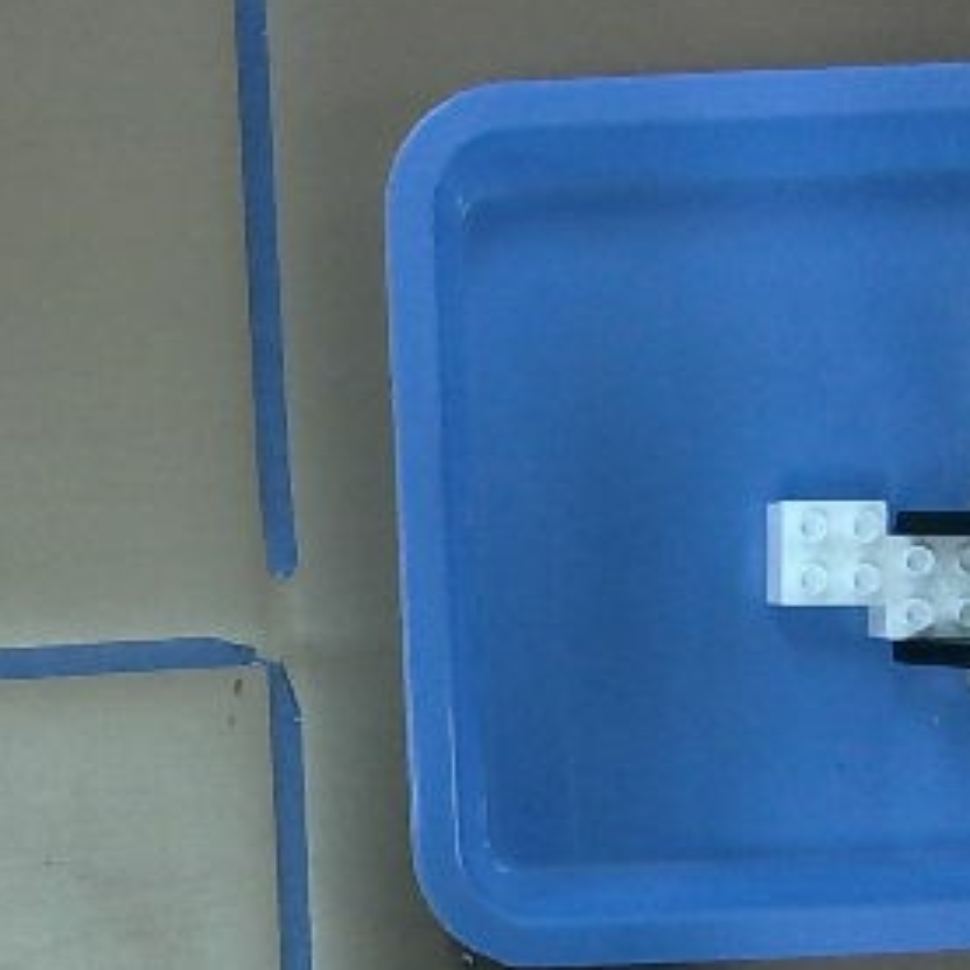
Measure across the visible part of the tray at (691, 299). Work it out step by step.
True span ≈ 26.4 cm
Edges: (910, 69), (946, 947)
Apparent span = sqrt((946 - 910)^2 + (947 - 69)^2) = 879 px
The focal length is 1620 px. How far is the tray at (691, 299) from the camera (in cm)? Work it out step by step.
Distance from the camera = focal length * true span / apparent span = 1620 * 26.4 / 879 = 48.7 cm
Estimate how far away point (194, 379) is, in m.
0.52
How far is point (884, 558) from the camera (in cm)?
49.7
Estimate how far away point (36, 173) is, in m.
0.52
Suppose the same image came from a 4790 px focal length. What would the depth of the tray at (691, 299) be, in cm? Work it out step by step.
Distance from the camera = focal length * true span / apparent span = 4790 * 26.4 / 879 = 143.9 cm
